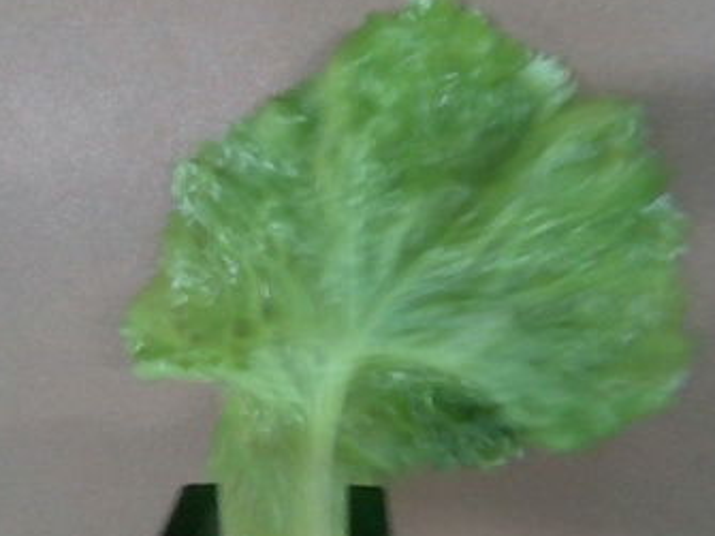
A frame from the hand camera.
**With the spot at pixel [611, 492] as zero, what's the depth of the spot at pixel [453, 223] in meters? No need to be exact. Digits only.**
-0.03

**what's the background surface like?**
It's a plain, flat brownish-grey surface.

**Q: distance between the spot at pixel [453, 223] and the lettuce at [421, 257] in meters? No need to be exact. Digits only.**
0.01

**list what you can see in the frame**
A leafy green that looks like lettuce, two dark gripper tips at the bottom edge, and a plain brownish surface.

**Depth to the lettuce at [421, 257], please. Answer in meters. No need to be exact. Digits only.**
0.17

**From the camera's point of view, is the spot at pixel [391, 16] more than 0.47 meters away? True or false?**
false

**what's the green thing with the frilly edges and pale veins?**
It looks like a lettuce leaf.

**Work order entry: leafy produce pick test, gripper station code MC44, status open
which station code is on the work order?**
Station code MC44

